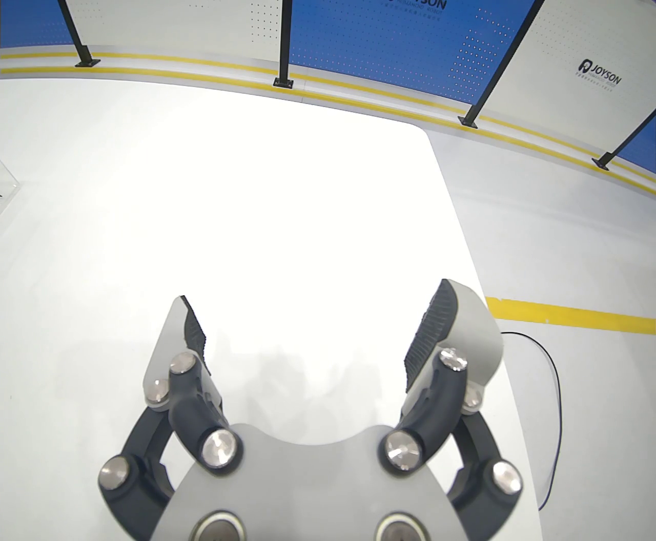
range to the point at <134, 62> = 1.43 m.
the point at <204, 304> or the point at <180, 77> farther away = The point at <180, 77>.
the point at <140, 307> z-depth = 0.19 m.
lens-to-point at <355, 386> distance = 0.18 m.
